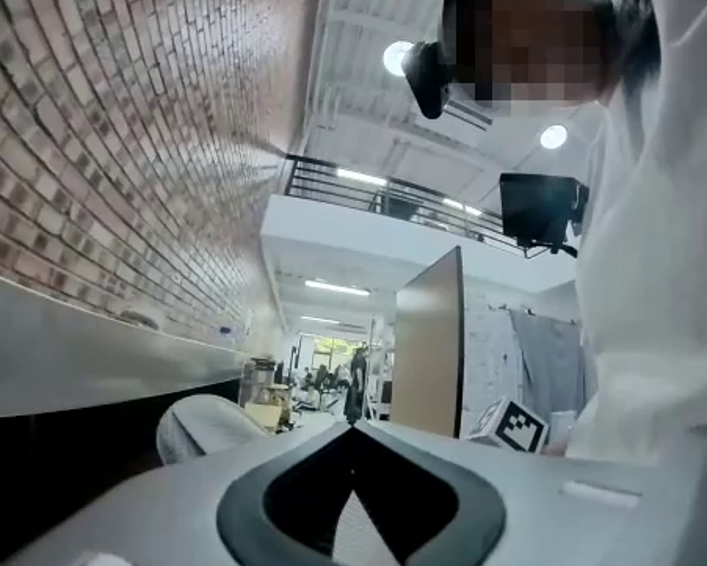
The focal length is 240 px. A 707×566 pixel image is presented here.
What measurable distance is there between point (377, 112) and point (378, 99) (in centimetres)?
22.7

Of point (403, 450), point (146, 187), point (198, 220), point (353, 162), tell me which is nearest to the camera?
point (403, 450)

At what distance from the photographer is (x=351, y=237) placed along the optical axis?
274.8 centimetres

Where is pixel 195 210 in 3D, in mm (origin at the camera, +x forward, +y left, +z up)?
(987, 752, 360)

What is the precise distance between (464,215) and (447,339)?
118.75 inches

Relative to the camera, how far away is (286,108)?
1.955 meters

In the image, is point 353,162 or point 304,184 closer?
point 304,184

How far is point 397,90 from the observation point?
125.15 inches

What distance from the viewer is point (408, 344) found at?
178.6 cm

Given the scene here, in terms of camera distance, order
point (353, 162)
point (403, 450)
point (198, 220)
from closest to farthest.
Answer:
point (403, 450), point (198, 220), point (353, 162)

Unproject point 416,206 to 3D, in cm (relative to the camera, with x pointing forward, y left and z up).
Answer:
(336.7, -91.7, 113.4)

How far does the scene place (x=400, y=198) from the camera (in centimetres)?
330.5

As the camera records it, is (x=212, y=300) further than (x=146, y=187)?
Yes

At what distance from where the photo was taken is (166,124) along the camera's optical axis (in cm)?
62.1

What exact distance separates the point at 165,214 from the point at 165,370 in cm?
85.0

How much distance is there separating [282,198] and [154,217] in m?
2.129

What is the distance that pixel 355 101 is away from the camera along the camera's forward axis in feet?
11.210

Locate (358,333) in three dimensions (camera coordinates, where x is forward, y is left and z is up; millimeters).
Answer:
(4843, -102, -1047)

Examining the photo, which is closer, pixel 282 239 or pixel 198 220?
pixel 198 220

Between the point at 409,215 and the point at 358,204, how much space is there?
0.750 meters

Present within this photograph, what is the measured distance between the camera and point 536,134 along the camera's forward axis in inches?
123.36

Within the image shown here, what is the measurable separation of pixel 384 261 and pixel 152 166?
8.050 ft

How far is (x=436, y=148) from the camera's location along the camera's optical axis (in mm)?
3989
